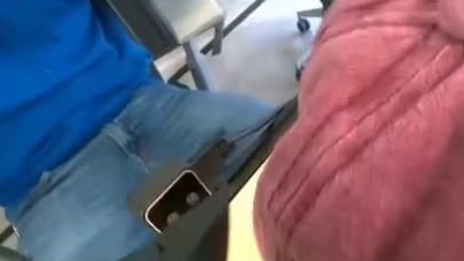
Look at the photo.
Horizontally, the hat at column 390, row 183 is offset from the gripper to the right.
